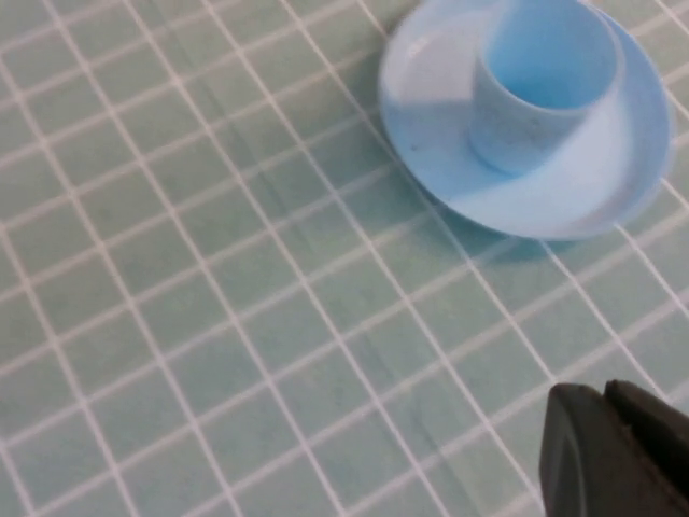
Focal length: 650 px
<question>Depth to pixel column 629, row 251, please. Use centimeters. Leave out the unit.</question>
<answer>39</answer>
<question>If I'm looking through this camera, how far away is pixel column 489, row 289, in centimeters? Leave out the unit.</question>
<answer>38</answer>
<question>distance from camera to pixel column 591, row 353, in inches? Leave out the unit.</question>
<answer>14</answer>
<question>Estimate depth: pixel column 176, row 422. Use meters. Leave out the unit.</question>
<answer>0.35</answer>
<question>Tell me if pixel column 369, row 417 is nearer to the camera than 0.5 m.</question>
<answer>Yes</answer>
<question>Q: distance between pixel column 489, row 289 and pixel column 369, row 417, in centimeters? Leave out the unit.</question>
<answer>10</answer>
